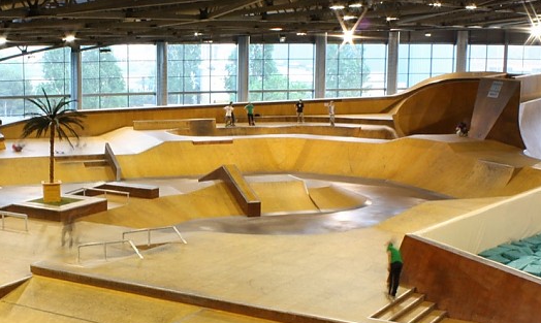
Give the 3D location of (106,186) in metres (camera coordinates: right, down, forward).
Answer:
(-4.52, 0.68, 20.69)

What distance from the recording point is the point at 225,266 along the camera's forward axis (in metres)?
13.3

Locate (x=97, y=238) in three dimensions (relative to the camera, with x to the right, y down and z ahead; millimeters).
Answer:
(-3503, 1567, 15131)

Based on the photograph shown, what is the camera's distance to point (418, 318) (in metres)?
11.7

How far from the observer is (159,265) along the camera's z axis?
1321cm

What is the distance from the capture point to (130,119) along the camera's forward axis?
30229mm

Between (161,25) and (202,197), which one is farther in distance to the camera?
(161,25)

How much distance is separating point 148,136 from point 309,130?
20.2 ft

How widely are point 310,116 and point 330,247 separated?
1825 centimetres

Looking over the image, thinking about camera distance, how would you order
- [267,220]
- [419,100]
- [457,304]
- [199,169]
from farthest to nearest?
[419,100] > [199,169] > [267,220] > [457,304]

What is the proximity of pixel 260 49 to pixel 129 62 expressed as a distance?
788 cm

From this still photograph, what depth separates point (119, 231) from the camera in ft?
51.2

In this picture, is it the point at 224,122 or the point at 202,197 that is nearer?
the point at 202,197

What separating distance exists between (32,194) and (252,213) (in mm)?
6645

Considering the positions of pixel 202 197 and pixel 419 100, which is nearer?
pixel 202 197

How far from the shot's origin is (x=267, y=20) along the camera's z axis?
30.8 m

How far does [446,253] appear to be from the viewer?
1226 cm

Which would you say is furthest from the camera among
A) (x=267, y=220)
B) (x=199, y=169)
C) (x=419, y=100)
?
(x=419, y=100)

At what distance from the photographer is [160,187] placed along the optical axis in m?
21.2

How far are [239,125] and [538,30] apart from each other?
12.9 metres

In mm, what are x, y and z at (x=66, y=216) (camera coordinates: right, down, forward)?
(-4591, 1231, 16786)

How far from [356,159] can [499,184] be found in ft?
18.6

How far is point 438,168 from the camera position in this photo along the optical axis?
938 inches
